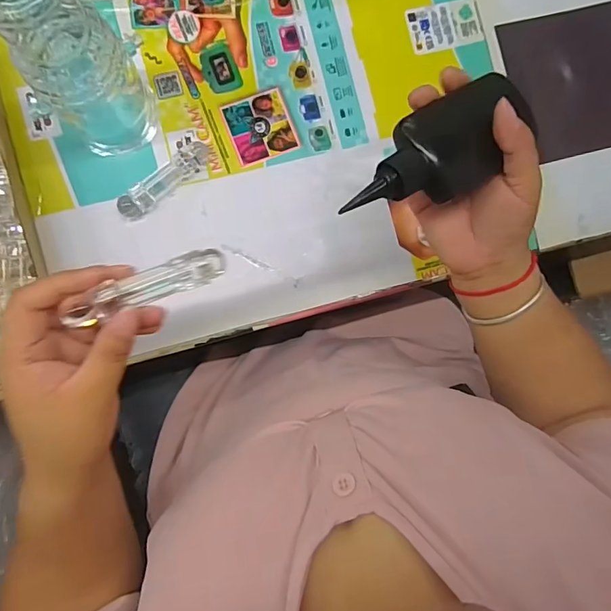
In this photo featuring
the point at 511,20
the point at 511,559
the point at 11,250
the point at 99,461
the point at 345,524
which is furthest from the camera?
the point at 511,20

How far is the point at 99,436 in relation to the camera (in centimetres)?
27.5

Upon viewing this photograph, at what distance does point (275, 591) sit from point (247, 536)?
0.04m

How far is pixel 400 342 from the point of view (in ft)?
1.78

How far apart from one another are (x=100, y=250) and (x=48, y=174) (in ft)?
0.28

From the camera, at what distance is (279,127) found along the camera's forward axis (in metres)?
0.44

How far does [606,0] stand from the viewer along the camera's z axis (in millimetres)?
466

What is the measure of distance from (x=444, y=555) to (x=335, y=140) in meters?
0.36

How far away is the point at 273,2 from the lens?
0.44 meters

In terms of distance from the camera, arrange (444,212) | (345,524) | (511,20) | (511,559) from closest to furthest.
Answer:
1. (511,559)
2. (345,524)
3. (444,212)
4. (511,20)

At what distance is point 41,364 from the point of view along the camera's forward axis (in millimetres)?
253

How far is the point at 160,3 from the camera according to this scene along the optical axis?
1.430ft

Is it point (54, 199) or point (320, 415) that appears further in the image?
point (54, 199)

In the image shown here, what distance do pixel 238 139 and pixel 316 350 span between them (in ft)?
0.76

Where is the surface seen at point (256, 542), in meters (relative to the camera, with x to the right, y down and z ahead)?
(-0.029, 0.143, 0.269)

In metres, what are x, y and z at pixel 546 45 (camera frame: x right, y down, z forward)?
(0.244, -0.262, 0.452)

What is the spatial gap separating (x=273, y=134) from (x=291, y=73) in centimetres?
6.2

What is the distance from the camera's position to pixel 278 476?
0.30 meters

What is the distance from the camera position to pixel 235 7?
0.44m

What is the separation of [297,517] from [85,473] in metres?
0.13

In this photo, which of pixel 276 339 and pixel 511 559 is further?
pixel 276 339

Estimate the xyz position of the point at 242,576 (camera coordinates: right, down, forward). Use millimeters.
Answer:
(-36, 154, 254)
